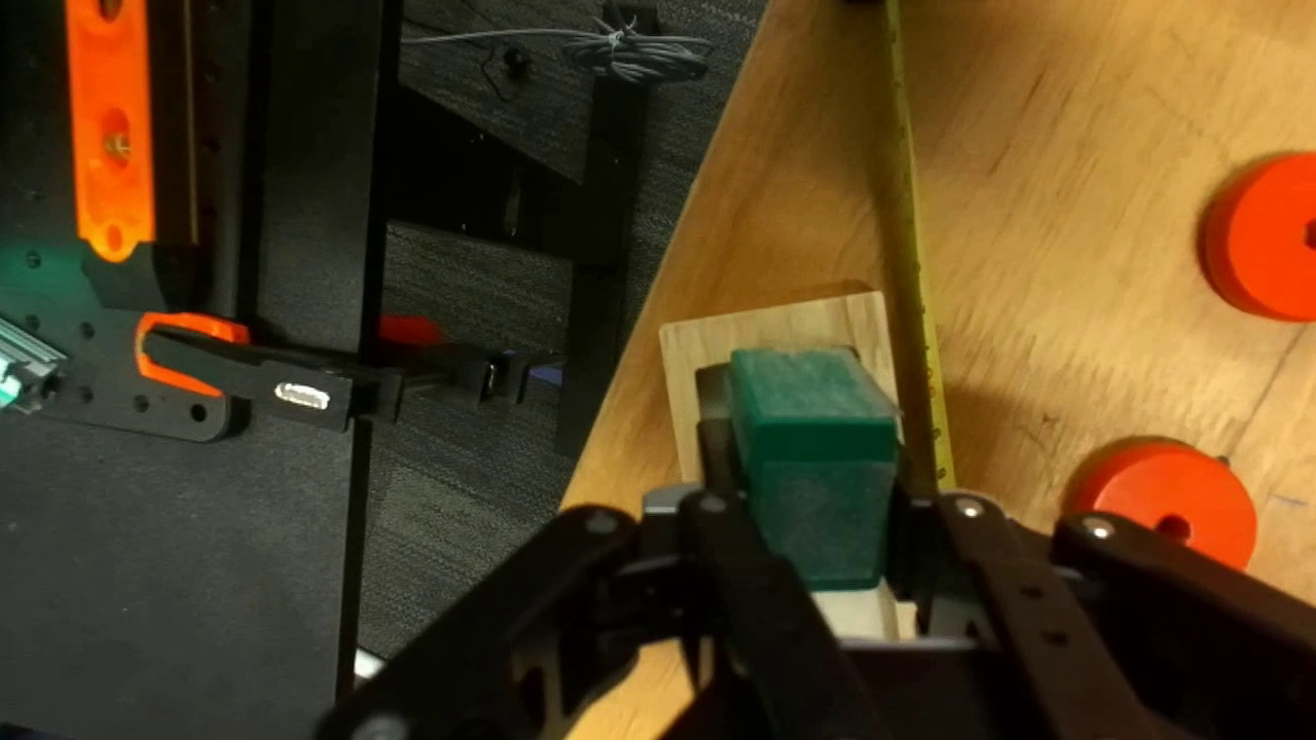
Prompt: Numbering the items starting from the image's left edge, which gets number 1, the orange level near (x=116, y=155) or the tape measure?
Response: The orange level

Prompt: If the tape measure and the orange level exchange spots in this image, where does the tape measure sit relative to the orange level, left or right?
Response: Left

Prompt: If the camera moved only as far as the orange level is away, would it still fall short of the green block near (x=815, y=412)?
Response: No

